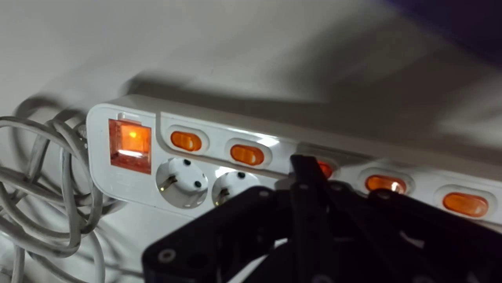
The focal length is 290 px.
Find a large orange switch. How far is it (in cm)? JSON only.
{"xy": [131, 143], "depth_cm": 19.9}
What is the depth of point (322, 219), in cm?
9.7
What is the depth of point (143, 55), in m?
0.217
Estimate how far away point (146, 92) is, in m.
0.227
